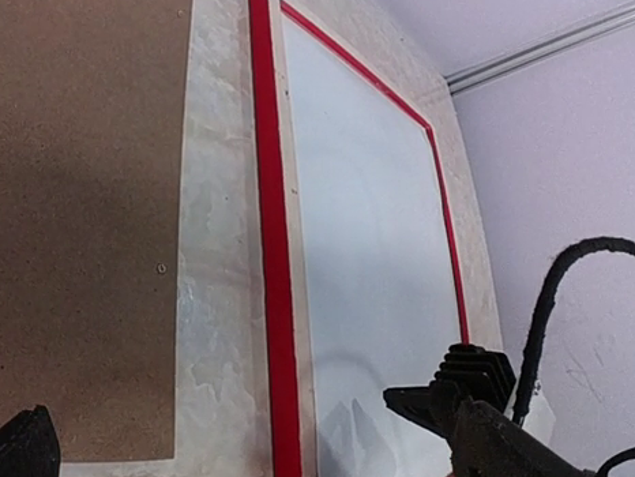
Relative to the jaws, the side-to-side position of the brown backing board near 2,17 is 12 centimetres left.
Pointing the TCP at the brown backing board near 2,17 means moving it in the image up.
